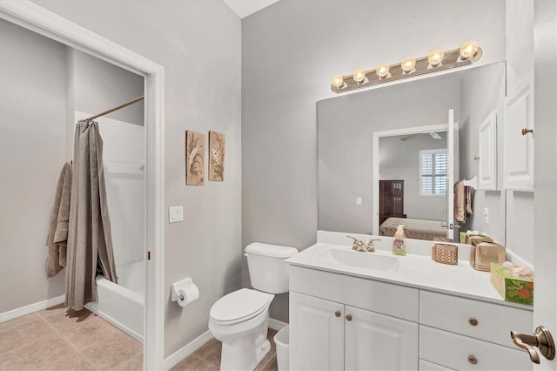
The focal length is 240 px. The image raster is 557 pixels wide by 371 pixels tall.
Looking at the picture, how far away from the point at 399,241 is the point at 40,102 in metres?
3.55

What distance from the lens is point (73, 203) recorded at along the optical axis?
2.40 m

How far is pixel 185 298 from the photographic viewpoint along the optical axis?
5.67 feet

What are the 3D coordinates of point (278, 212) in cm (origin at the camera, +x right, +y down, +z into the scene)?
(0, 25, 220)

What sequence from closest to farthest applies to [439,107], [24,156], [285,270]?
1. [439,107]
2. [285,270]
3. [24,156]

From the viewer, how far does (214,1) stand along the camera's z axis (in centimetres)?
210

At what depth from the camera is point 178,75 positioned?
1806 millimetres

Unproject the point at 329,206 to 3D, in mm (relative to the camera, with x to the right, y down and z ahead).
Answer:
(407, 170, 1954)

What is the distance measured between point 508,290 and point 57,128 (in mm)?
3813

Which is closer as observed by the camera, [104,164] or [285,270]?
[285,270]

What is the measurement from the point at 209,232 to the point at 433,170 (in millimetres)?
1734

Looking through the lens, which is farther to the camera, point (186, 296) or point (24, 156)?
point (24, 156)

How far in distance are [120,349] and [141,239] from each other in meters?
1.32

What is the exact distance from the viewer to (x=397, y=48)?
67.1 inches

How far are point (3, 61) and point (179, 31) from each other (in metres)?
1.87

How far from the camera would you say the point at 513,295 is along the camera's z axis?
980mm

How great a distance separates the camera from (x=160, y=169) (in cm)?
166

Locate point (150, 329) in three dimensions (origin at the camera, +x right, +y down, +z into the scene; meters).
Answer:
(-0.87, 0.98, 1.66)

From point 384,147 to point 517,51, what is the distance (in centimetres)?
80

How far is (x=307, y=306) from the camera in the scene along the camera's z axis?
1.46m

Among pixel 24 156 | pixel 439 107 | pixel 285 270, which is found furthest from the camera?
pixel 24 156

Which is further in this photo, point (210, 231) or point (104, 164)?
point (104, 164)

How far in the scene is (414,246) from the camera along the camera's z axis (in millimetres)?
1640
